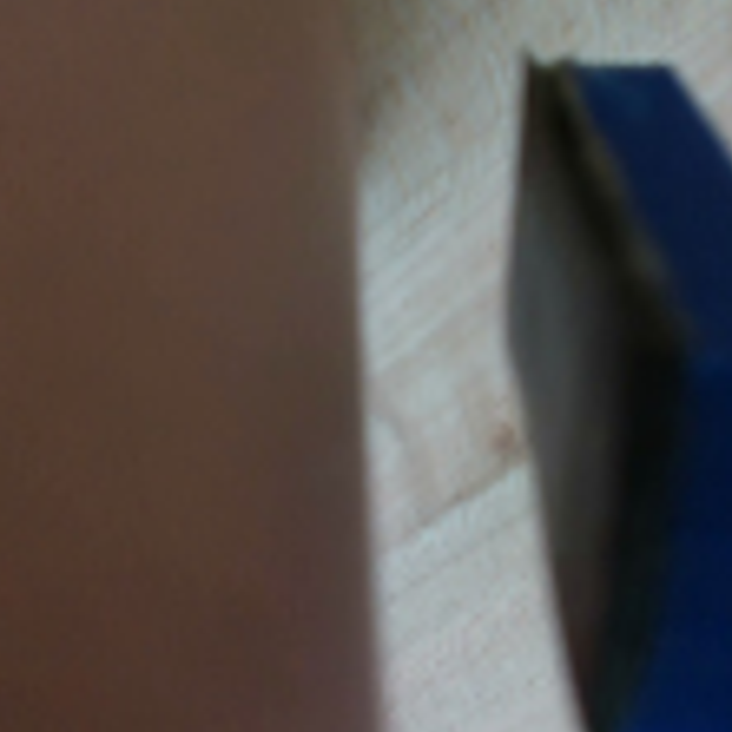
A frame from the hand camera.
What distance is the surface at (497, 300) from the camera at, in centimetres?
12.4 centimetres
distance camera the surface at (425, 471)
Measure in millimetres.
135 millimetres
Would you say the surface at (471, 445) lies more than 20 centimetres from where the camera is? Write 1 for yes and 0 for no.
0
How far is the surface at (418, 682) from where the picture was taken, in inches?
6.0 inches
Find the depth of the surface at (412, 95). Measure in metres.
0.111 metres
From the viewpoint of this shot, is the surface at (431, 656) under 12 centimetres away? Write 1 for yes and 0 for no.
0
